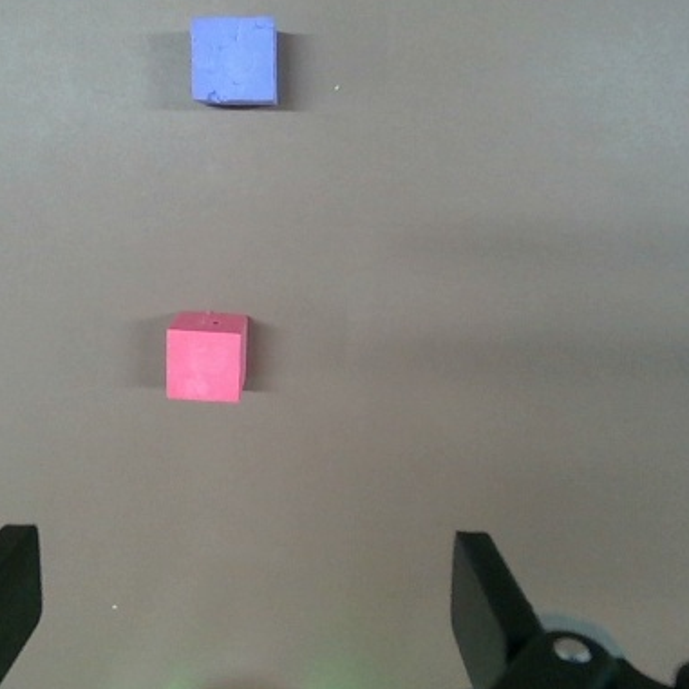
How wide is the red-pink cube located at <207, 358> from the gripper's point of view (millimeters)?

Just about 66mm.

Tell me the distance between the camera and the purple cube located at <234, 60>. [millimeters]

Looks like 514mm.

